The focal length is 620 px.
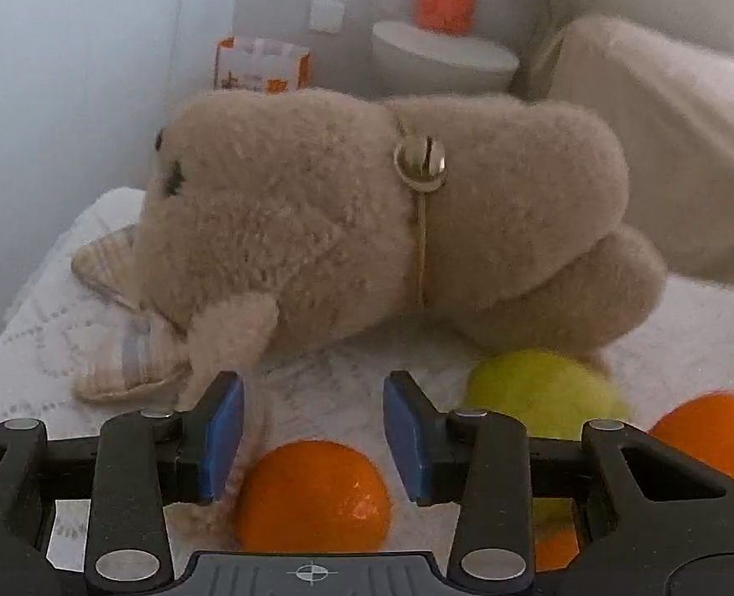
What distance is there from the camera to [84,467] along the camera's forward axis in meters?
0.09

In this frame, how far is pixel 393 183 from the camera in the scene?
0.680 feet

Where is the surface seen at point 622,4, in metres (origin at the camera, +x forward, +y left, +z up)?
(1.189, -0.585, 0.633)

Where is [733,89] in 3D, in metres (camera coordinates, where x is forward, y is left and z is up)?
(0.876, -0.630, 0.332)

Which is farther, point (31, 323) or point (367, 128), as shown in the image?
point (31, 323)

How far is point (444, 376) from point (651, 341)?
133 millimetres

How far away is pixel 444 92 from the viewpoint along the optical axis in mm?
1259

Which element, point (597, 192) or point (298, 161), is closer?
point (298, 161)

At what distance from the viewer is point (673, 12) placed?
3.886 feet

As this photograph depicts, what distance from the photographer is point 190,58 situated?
116.6 centimetres

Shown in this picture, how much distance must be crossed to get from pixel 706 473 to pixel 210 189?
17.2 cm

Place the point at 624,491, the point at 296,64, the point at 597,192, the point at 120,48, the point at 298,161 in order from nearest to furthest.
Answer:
the point at 624,491
the point at 298,161
the point at 597,192
the point at 120,48
the point at 296,64

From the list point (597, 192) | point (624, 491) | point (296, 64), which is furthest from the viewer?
point (296, 64)

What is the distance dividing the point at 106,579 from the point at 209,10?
4.458 ft

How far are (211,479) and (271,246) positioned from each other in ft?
0.37

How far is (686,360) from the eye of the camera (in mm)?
308

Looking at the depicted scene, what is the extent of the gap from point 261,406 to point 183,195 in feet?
0.26

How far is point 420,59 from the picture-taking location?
1.22m

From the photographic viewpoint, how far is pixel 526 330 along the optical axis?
0.25 meters

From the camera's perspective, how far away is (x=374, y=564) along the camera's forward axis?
0.210 feet

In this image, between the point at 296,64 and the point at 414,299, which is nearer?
the point at 414,299

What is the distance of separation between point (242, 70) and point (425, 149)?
4.378ft

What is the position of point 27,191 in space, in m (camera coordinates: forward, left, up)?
(0.621, 0.383, 0.115)
